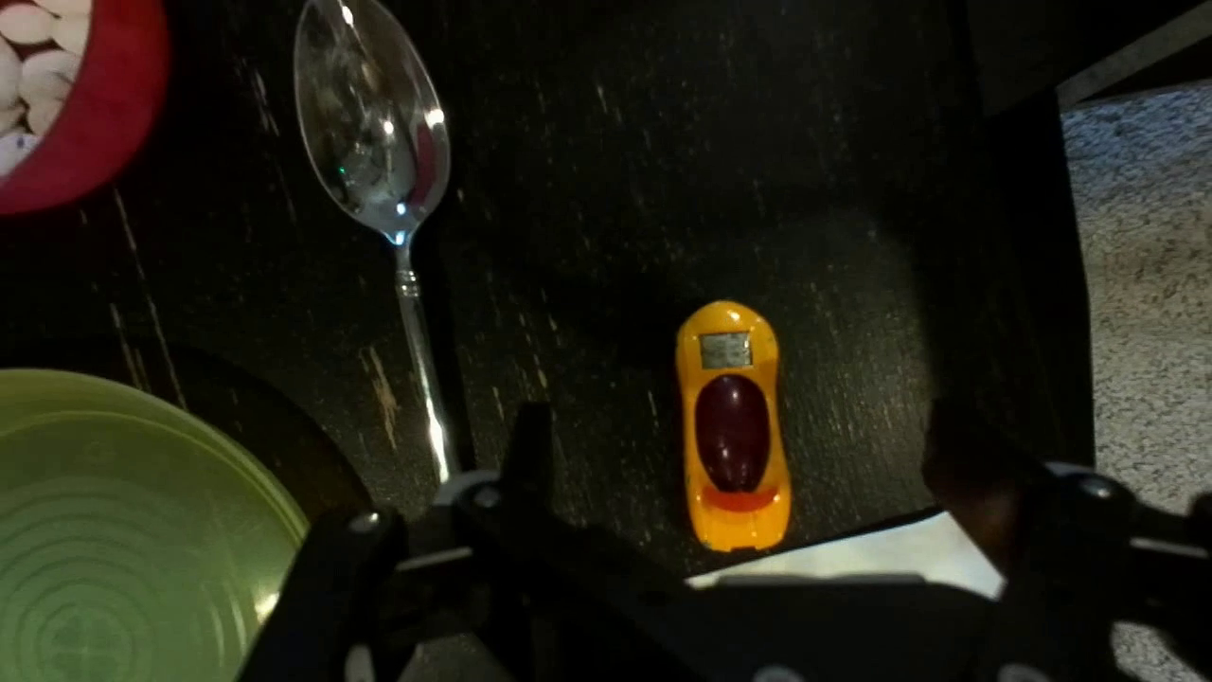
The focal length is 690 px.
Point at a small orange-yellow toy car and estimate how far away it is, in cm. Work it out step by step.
Location: (736, 515)
Endpoints: (721, 301), (744, 550)
Apparent size = √((744 − 721)² + (550 − 301)²) = 250 px
True size ≈ 7.3 cm
Depth = focal length × true size ÷ apparent size = 690 × 7.3 ÷ 250 = 20.1 cm
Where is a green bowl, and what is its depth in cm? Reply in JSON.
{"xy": [123, 529], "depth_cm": 22.9}
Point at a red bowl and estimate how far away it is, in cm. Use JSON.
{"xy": [105, 134], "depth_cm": 20.1}
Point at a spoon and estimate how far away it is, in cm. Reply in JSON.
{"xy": [374, 123], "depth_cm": 20.5}
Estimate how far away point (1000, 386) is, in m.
0.213
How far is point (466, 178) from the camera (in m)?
0.218
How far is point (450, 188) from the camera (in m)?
0.218
